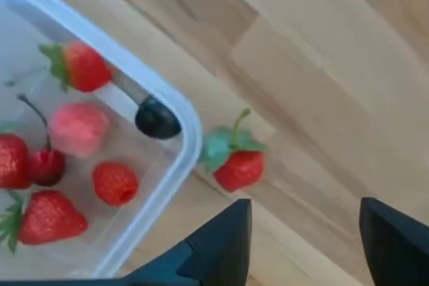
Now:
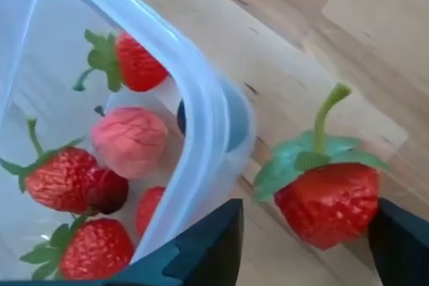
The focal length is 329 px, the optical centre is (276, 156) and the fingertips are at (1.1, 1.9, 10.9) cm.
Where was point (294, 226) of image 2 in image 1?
[221, 183]
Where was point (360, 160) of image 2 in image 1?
[257, 149]
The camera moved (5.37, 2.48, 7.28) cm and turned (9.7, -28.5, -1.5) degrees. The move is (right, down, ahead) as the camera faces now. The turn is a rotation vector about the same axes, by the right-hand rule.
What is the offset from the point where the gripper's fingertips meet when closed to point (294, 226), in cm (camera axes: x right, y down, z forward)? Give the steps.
Match in image 1: (221, 183)
Lens distortion: small
With the camera's turn undone = (221, 183) rotated by (-9.7, 28.5, 1.5) degrees = (389, 245)
Shift in x = 389 - 294 = 95 px
Pixels from centre = 389 - 276 = 113 px
Depth = (focal length · move right - pixels from centre · move ahead) / shift = (329 · 5.37 - 113 · 7.28) / 95 = (1766.73 - 822.64) / 95 = 944.09 / 95 = 9.9 cm
Right of the camera = (x - centre x) · depth / focal length = (294 - 276) · 9.9 / 329 = 0.5 cm
Down from the camera = (y - centre y) · depth / focal length = (226 - 156) · 9.9 / 329 = 2.1 cm
From the fingertips = (right, down, depth) - fingertips = (0.5, 2.1, 9.9) - (1.1, 1.9, 10.9) = (-0.6, 0.2, -1.0) cm
Would closing now pinch that exact spot? yes
